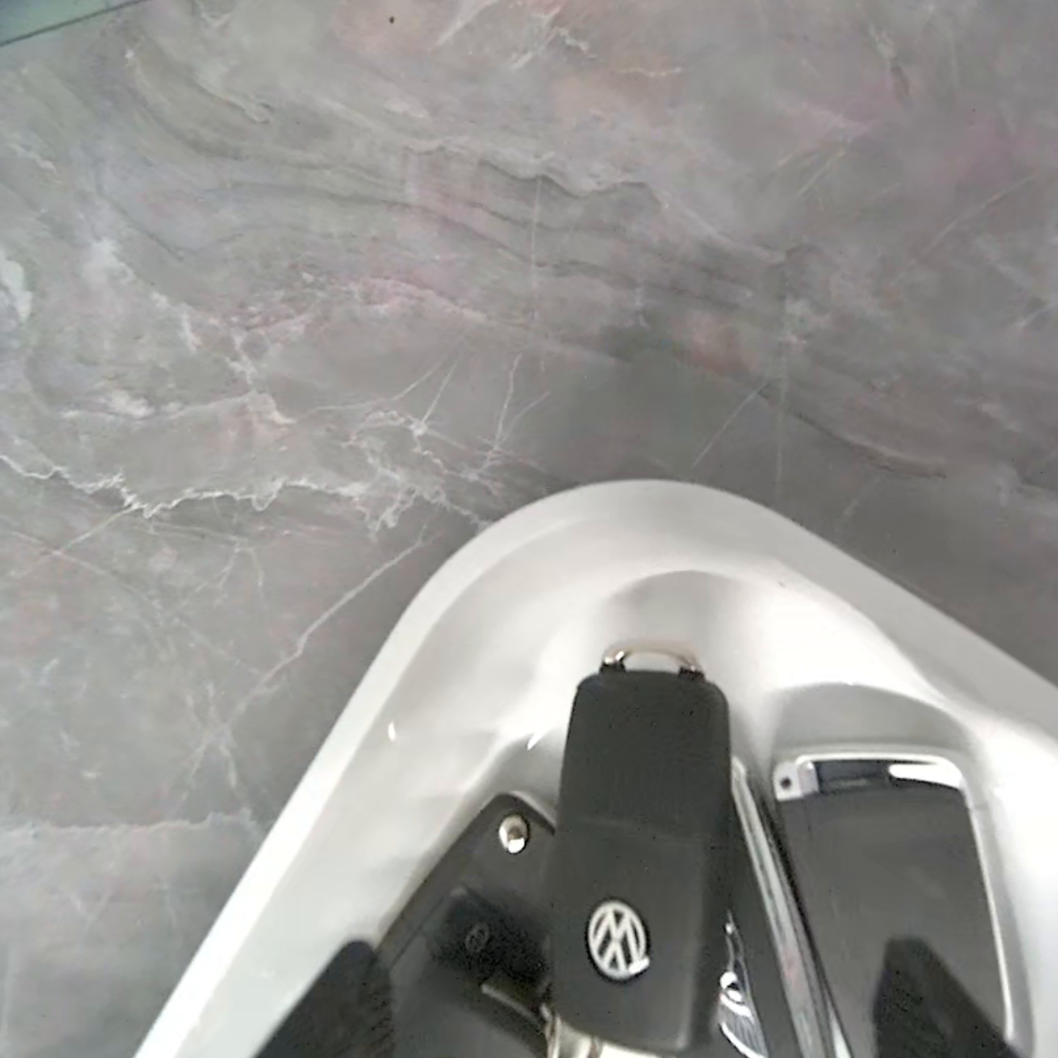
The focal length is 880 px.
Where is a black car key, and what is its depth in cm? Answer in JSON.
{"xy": [640, 872], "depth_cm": 16.6}
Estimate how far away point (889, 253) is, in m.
0.206
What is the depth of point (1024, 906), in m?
0.175
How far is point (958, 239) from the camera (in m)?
0.203
